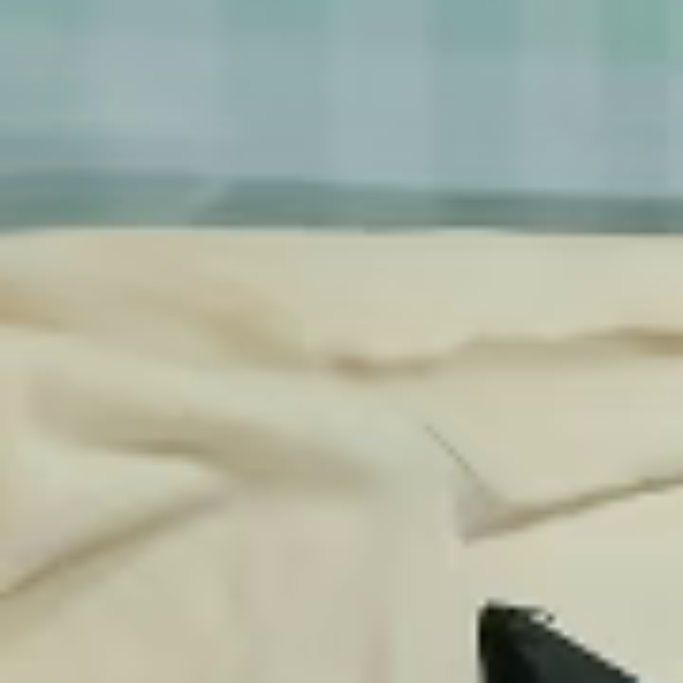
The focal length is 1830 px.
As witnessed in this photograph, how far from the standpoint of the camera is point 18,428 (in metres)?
0.391

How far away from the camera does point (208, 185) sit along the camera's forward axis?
0.431 meters

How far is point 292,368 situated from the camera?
45.1cm

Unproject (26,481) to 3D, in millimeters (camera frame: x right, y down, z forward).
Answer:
(-68, 31, 393)

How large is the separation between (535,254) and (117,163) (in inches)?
5.97

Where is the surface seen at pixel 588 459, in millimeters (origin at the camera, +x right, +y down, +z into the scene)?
(72, 34, 535)

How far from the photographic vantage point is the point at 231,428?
0.437 m

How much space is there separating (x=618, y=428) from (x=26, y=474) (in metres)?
0.217

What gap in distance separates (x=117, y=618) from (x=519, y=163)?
18.3cm

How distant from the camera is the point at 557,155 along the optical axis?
0.528 meters

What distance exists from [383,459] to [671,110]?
6.51 inches

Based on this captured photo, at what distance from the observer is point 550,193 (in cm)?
52.6

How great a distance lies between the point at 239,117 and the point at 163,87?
0.024 meters

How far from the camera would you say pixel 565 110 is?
53.0 cm

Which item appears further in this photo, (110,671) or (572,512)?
(572,512)

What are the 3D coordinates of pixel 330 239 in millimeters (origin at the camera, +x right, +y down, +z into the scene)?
(-3, -26, 460)

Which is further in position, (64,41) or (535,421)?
(535,421)

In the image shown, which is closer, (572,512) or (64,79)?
(64,79)

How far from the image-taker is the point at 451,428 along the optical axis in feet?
1.617

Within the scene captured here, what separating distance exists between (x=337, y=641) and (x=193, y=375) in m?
0.085

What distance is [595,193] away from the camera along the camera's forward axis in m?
0.542
